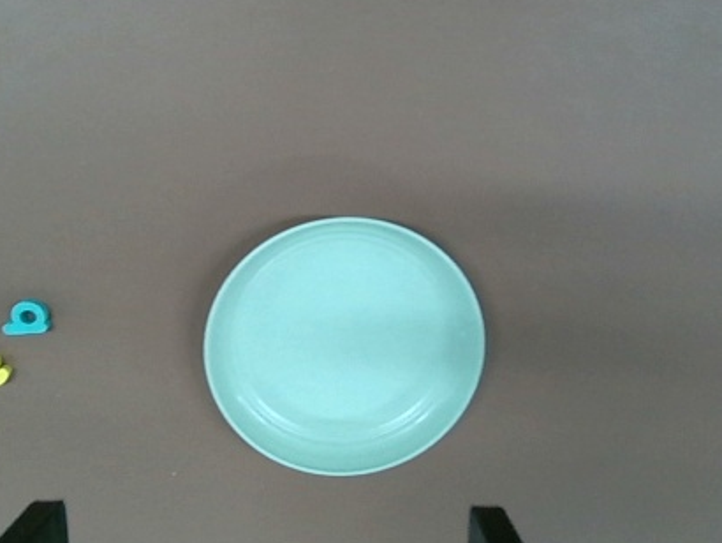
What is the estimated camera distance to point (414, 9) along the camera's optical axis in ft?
1.45

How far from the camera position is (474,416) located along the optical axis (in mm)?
533

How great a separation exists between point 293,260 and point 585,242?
0.689 ft

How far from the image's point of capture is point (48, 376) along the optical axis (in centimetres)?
49.7

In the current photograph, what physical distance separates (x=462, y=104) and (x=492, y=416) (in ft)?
0.78

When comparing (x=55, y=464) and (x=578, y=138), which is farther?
(x=55, y=464)

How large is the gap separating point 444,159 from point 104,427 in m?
0.32

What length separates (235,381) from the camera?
0.50m

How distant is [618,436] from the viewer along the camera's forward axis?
548mm

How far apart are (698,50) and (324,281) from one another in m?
0.29

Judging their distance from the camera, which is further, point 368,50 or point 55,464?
point 55,464

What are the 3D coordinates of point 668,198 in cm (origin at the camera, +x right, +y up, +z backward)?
(21.7, 5.2, -49.4)

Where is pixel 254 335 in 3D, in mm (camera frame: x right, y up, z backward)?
(-78, -47, -493)

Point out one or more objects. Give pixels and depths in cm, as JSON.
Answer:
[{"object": "green plate", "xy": [346, 346], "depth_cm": 50.3}]

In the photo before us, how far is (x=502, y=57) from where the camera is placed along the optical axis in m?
0.46

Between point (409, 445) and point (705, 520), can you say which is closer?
point (409, 445)

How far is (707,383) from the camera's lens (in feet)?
1.77

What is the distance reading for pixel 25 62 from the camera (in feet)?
1.42
